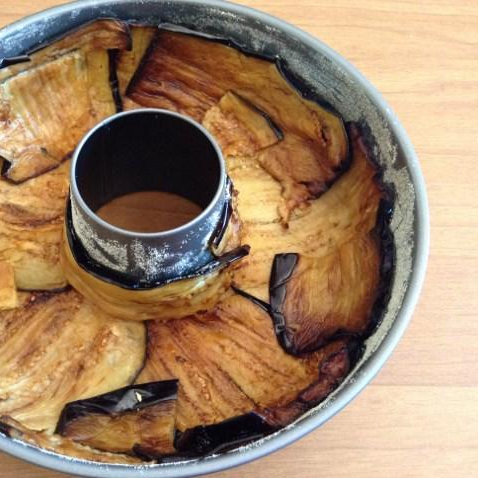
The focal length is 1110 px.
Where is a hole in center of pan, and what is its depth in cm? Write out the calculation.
Position in the image: (148, 171)
Opposite edges: (75, 172), (222, 171)
Apparent span = sqrt((222 - 75)^2 + (172 - 171)^2) = 147 px
True span: about 7.2 cm
Distance = focal length * true span / apparent span = 1110 * 7.2 / 147 = 54.4 cm
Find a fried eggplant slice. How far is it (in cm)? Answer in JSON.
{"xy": [44, 360], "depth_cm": 50.6}
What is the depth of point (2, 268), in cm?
51.9
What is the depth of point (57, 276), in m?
0.526
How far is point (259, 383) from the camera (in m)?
0.495
